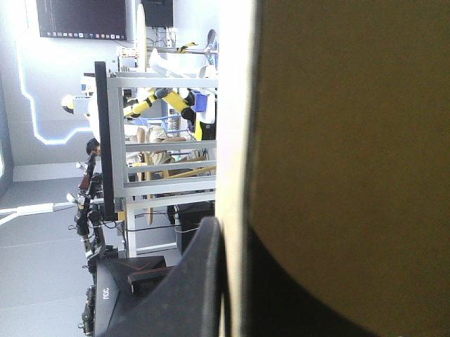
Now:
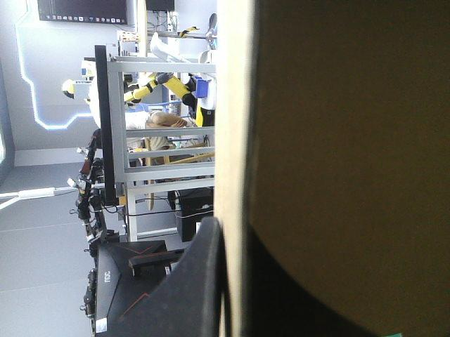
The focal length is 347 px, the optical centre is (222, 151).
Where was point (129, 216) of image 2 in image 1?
[128, 231]
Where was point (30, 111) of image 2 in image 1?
[30, 127]
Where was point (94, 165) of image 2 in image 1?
[93, 180]
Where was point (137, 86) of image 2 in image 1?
[136, 101]
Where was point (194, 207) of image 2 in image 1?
[193, 222]
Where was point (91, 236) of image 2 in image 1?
[90, 252]
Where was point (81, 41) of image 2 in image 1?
[81, 57]
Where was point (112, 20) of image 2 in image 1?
[112, 36]
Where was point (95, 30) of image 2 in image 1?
[95, 46]
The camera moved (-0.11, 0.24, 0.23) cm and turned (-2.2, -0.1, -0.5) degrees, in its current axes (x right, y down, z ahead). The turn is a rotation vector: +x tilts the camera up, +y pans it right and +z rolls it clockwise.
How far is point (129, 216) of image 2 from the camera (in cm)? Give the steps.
Same point in image 1: (128, 231)
Lens distortion: small
With the camera's turn undone = (128, 231) rotated by (2.2, 0.1, 0.5) degrees = (129, 216)
Shift in x = 129 − 129 = 0 px, too small to triangulate
Depth by eye ≈ 199.5 cm
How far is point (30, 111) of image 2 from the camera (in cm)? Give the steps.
Same point in image 1: (30, 127)
Lens distortion: small
With the camera's turn undone = (30, 127) rotated by (2.2, 0.1, 0.5) degrees = (30, 112)
Shift in y = 112 − 111 = 1 px, too small to triangulate
Depth by eye ≈ 464.2 cm
